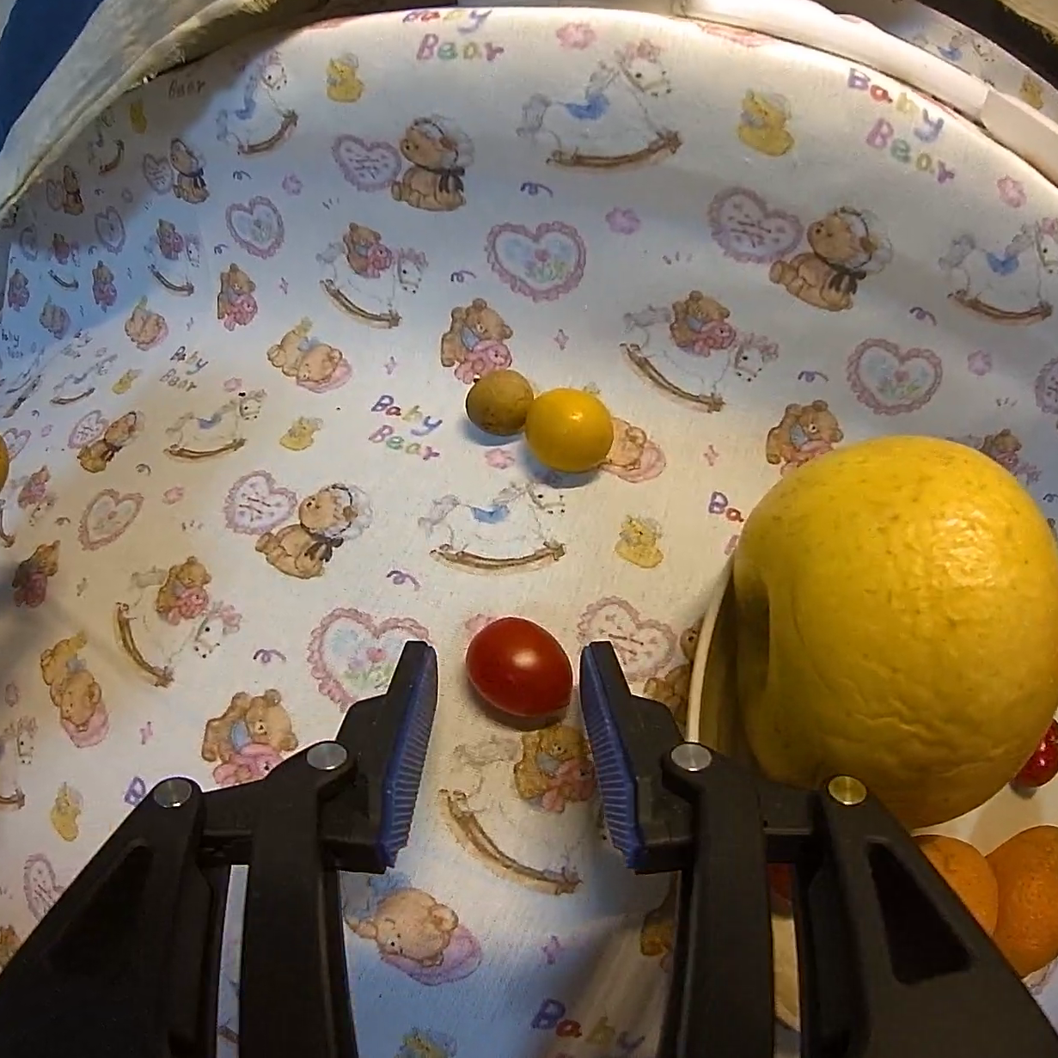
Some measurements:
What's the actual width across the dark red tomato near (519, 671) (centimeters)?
2.4 cm.

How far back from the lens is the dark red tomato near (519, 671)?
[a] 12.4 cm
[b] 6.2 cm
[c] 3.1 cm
a

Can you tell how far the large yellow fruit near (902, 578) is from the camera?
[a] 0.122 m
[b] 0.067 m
b

